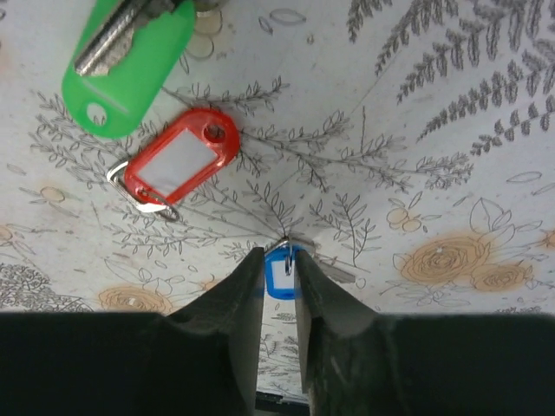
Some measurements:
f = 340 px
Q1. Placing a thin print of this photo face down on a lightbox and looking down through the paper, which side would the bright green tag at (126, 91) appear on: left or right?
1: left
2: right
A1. 2

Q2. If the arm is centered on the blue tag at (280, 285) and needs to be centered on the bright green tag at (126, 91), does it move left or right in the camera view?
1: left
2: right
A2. 1

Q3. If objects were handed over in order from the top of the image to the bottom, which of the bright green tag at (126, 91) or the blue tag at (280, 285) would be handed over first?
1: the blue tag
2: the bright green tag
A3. 2

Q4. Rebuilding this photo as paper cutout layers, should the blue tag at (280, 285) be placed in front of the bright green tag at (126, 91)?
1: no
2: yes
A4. 1

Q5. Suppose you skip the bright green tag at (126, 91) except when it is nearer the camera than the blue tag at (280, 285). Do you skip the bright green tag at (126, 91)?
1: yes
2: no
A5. 2

